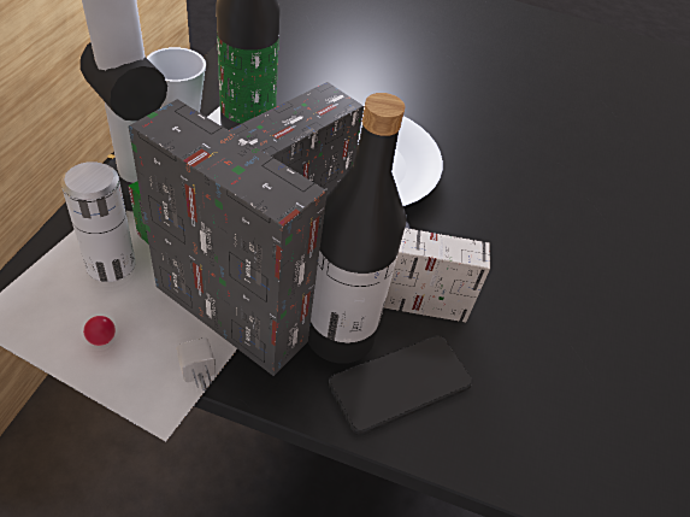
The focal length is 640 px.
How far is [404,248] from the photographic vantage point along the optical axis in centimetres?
65.8

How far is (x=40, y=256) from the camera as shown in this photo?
0.719 m

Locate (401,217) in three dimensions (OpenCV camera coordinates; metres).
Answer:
(0.048, -0.035, 0.544)

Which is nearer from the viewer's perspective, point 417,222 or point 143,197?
point 143,197

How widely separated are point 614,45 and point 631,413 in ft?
2.607

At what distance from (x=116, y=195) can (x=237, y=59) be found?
25.4cm

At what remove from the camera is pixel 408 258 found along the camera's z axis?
2.163 ft

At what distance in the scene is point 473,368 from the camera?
0.688 m

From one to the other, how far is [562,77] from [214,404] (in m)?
0.825

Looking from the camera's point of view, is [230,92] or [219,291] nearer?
[219,291]

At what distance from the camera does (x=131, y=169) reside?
29.29 inches

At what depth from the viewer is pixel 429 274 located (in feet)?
2.209

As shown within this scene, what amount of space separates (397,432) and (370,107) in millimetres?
327

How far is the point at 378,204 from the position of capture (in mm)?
519

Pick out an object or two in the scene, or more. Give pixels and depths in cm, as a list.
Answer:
- ball [99,330]: 63.1 cm
- can [99,221]: 63.0 cm
- bottle [359,240]: 53.1 cm
- cup [181,69]: 90.2 cm

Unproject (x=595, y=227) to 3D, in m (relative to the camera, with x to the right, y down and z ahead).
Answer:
(0.338, -0.042, 0.858)

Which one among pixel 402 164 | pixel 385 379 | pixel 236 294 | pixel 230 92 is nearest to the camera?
pixel 236 294

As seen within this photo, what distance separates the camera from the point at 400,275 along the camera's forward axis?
68.1 cm
